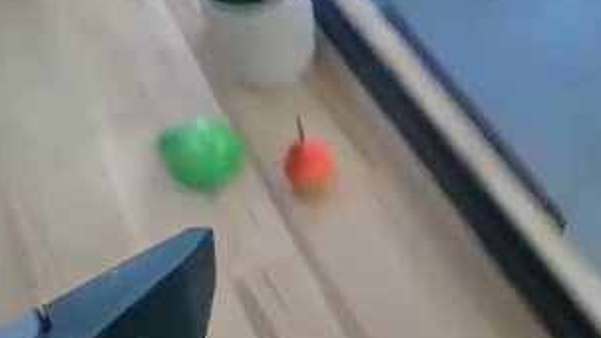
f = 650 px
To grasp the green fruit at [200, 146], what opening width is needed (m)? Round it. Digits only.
0.05
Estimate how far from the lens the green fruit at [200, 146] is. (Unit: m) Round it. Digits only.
0.42
